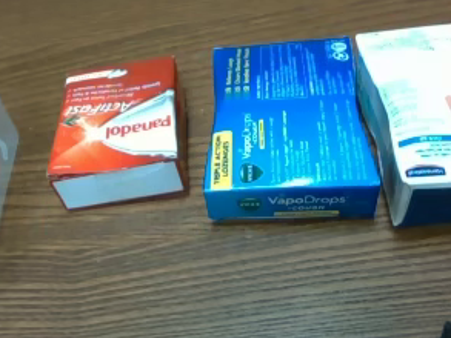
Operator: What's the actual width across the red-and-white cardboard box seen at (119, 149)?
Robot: 2.9 inches
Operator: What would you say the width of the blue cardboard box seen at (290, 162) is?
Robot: 2.9 inches
